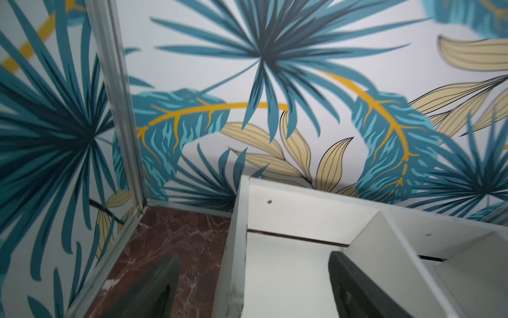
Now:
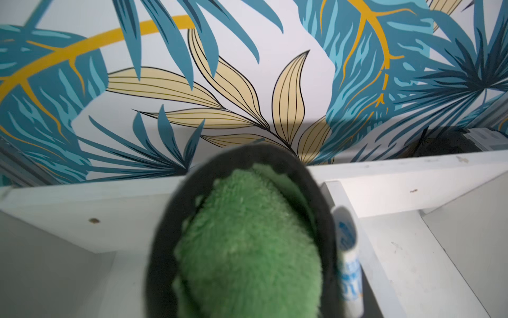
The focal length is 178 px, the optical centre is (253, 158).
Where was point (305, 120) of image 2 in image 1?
[340, 183]
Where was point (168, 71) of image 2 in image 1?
[261, 129]
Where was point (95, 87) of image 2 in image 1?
[214, 128]
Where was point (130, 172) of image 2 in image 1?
[196, 188]
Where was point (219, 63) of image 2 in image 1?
[294, 131]
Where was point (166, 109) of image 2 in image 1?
[247, 151]
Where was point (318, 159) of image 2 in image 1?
hidden
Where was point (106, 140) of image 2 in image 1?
[198, 161]
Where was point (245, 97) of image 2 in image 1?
[302, 156]
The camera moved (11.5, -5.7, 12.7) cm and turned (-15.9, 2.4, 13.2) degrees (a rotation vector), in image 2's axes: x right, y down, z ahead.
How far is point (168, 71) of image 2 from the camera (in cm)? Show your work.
Match in image 1: (261, 129)
Lens distortion: small, but non-square pixels can throw off triangulation
Depth by eye ≈ 30.0 cm
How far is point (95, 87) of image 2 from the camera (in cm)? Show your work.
Match in image 1: (214, 128)
Lens distortion: small
Corrected for the turn = (214, 128) rotated by (15.9, -2.4, -13.2) degrees = (190, 85)
Shift in x = 190 − 95 = 95 px
Pixels from centre = 190 − 253 = -63 px
Depth = (focal length × move right − pixels from centre × move ahead) / shift = (178 × 11.5 − (-63) × 12.7) / 95 = (2047 − (-800.1)) / 95 = 2847.1 / 95 = 30.0 cm
